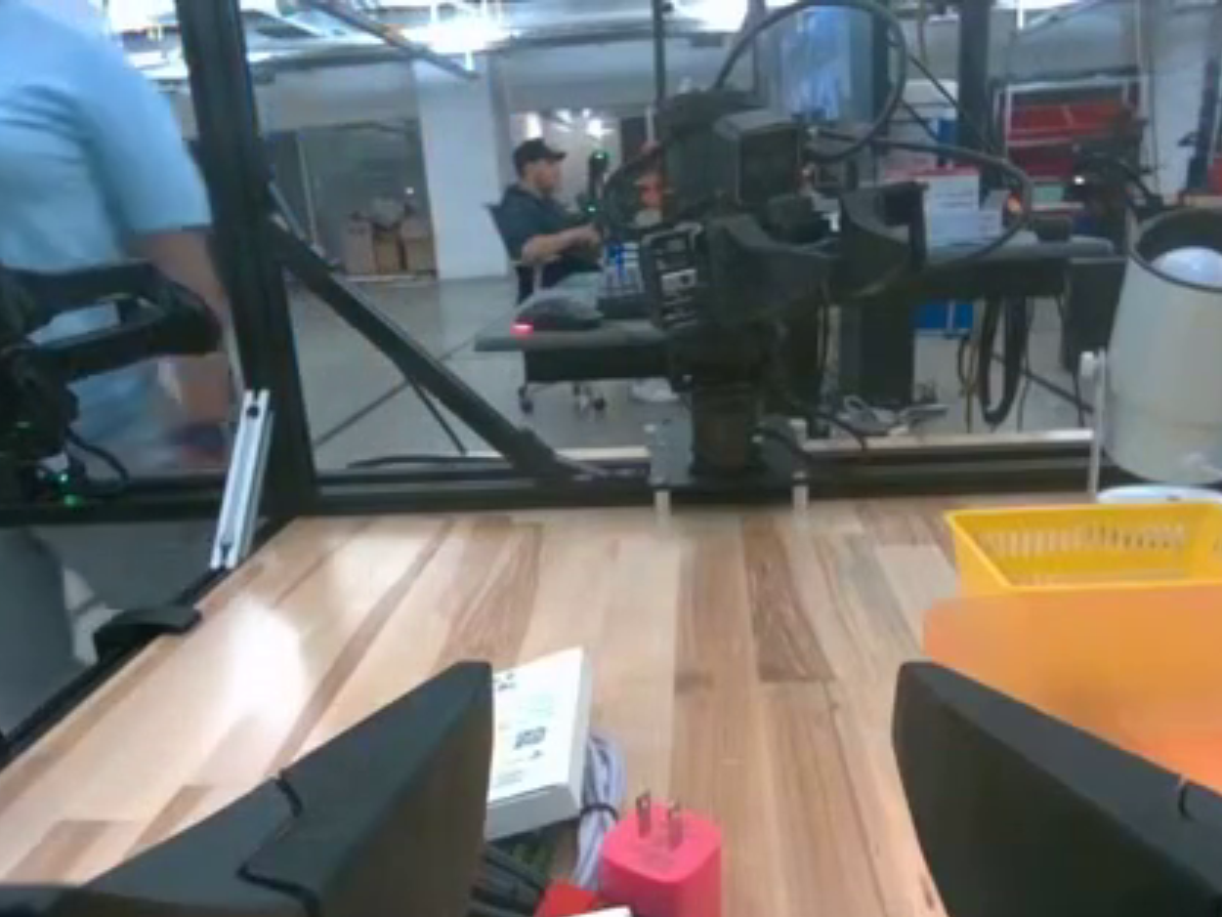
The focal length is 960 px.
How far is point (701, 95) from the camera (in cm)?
59.7
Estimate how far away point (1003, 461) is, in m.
0.763
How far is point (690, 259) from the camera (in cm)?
55.2
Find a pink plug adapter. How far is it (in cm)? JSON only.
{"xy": [657, 877], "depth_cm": 30.3}
